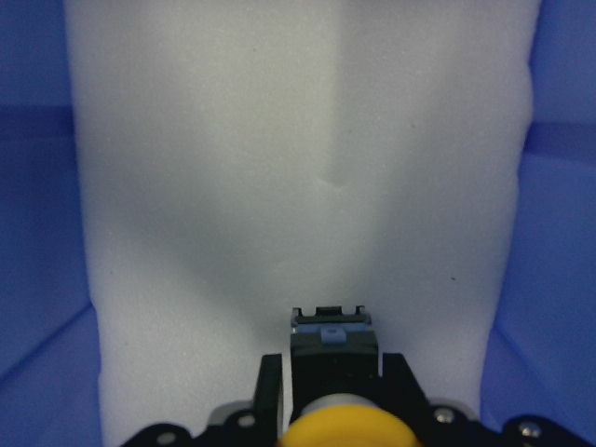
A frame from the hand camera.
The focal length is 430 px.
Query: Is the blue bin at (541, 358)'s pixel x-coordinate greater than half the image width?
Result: yes
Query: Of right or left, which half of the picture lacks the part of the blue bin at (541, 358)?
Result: left
